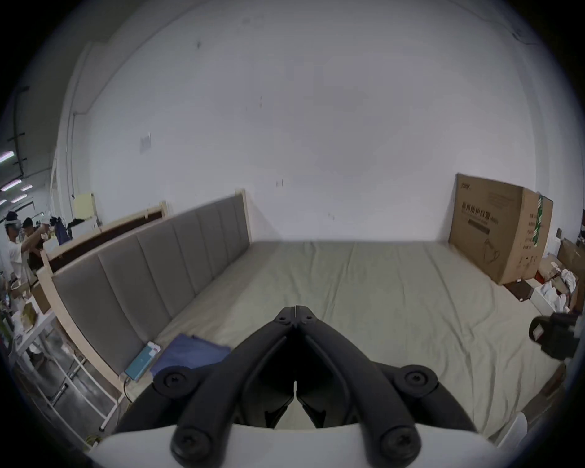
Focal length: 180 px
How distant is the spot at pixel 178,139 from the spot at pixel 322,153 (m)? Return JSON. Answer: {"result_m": 1.183}
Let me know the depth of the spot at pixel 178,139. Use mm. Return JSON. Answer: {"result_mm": 1141}
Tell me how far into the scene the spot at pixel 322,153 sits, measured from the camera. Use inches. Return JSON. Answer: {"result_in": 39.3}
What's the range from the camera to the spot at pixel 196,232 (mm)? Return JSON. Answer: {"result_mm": 703}
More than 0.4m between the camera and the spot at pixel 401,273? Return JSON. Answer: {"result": true}
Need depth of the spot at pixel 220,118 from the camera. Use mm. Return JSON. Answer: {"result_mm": 1029}
